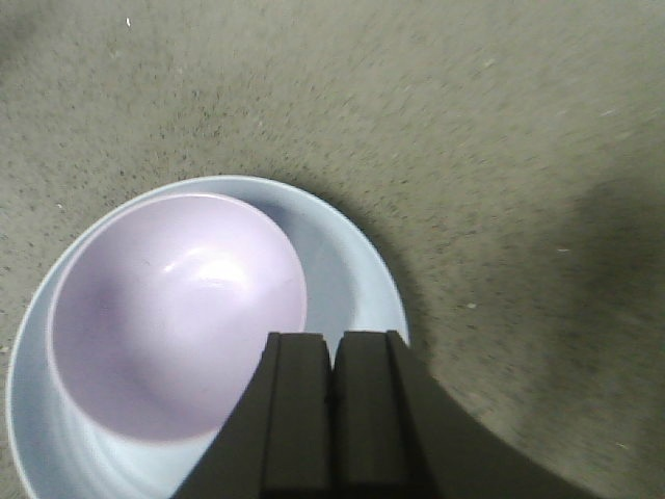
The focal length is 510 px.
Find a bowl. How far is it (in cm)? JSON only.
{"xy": [169, 300], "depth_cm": 32.5}
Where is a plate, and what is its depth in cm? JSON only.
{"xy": [65, 457], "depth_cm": 28.5}
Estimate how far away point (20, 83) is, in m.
0.412
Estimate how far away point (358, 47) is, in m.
0.420
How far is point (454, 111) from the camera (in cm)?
39.3
